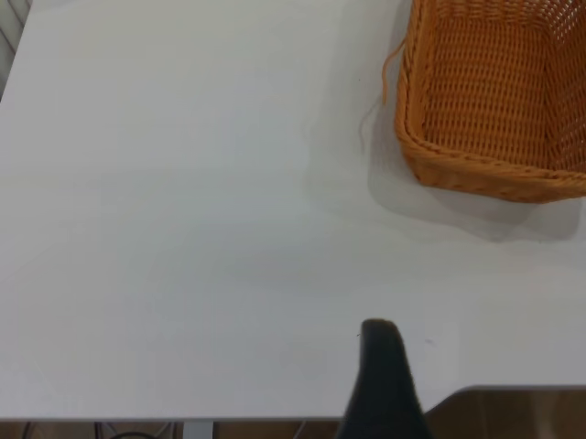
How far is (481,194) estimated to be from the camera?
550 mm

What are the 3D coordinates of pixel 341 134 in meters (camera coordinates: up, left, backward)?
(0.096, -0.045, -0.586)

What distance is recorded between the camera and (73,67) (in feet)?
2.02

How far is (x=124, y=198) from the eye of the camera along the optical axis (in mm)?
546

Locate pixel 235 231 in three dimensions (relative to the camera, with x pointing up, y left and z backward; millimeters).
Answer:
(-5, 60, -533)

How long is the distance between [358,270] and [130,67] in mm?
337

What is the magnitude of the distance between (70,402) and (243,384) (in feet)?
0.46

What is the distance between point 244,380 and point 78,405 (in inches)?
5.27

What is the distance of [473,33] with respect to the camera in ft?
2.08

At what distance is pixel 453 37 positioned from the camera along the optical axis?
2.076ft

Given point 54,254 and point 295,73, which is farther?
point 295,73

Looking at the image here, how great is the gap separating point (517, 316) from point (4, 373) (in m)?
0.44

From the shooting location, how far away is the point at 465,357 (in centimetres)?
48.2

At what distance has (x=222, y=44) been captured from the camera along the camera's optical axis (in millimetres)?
637

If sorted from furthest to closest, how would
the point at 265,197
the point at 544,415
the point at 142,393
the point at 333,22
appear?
the point at 544,415 > the point at 333,22 > the point at 265,197 > the point at 142,393

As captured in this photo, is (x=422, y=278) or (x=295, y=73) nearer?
(x=422, y=278)

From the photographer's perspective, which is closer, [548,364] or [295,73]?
[548,364]

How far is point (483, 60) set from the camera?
2.027ft

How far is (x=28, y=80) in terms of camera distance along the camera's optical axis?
0.61 meters

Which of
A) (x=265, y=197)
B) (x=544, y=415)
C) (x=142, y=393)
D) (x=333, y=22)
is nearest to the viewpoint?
(x=142, y=393)

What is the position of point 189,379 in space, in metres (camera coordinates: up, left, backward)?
(-0.128, 0.091, -0.469)

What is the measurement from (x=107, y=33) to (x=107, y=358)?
14.66 inches

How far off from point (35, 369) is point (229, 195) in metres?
0.23
